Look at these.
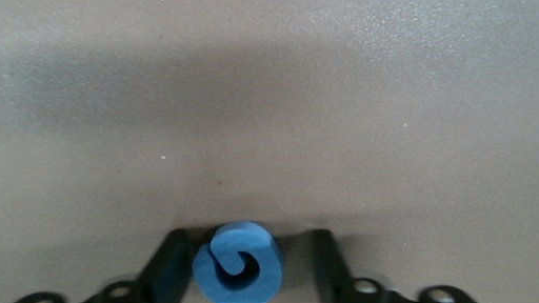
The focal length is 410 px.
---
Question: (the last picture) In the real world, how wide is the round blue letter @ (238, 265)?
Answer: About 1.2 inches.

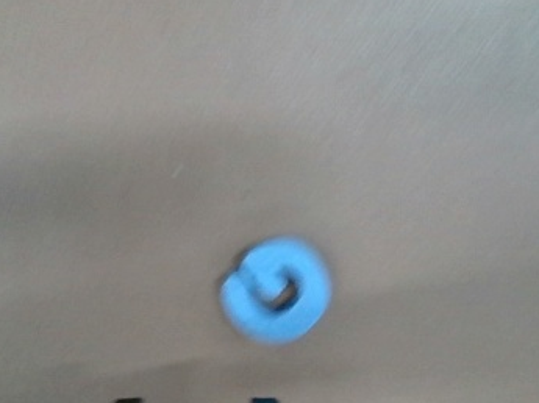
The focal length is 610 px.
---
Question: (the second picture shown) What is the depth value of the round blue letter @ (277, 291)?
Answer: About 7.5 inches.

